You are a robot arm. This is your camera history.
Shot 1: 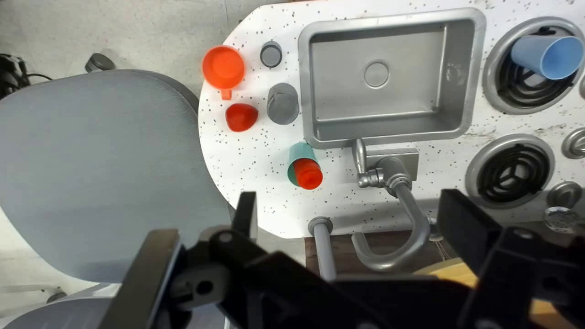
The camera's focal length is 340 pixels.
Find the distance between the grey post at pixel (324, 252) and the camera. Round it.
~0.51 m.

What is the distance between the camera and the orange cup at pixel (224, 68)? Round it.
~0.44 m.

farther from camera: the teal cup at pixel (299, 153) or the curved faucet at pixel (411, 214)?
The teal cup.

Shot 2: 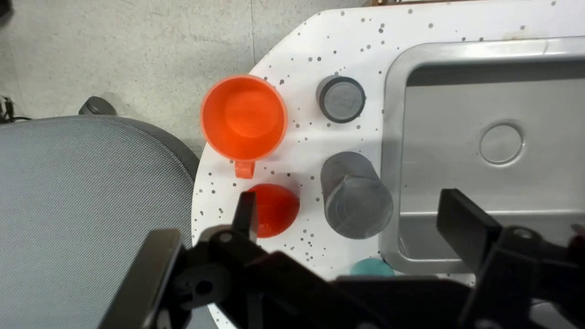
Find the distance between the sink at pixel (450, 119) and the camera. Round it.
~0.31 m.

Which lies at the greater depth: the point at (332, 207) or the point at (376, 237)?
The point at (376, 237).

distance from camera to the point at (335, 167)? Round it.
~0.24 m.

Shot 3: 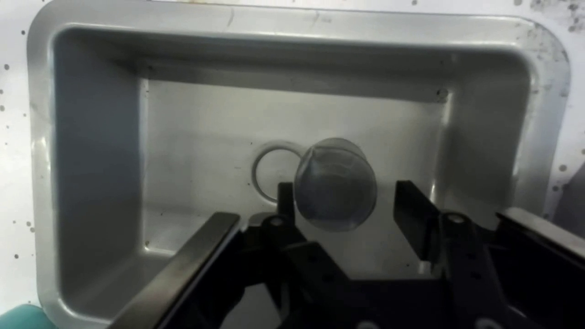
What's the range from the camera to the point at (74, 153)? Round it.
~0.20 m.

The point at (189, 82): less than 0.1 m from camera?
No.

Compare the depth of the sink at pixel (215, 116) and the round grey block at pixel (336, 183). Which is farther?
The sink.

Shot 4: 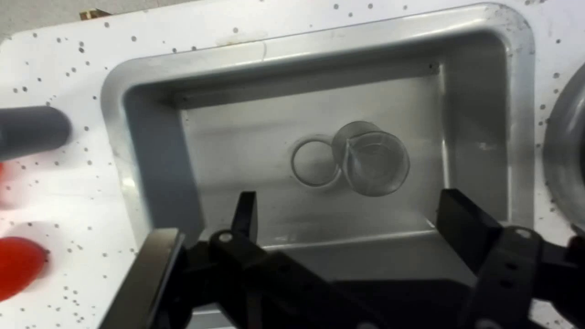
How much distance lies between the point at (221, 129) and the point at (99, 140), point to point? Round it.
~0.09 m.

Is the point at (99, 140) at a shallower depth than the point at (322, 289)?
No.

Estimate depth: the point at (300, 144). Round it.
~0.26 m.

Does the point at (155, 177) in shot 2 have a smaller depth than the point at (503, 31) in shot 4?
No.

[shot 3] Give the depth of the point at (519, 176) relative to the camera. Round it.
~0.15 m.

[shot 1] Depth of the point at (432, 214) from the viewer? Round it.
~0.56 m.

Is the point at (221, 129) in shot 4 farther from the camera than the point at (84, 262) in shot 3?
Yes.

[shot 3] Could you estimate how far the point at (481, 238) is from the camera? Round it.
~0.12 m.

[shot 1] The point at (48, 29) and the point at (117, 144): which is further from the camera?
The point at (48, 29).

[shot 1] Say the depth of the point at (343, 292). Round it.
~0.08 m.

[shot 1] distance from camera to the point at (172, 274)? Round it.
~0.10 m.

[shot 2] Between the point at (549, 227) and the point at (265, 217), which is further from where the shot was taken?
The point at (549, 227).

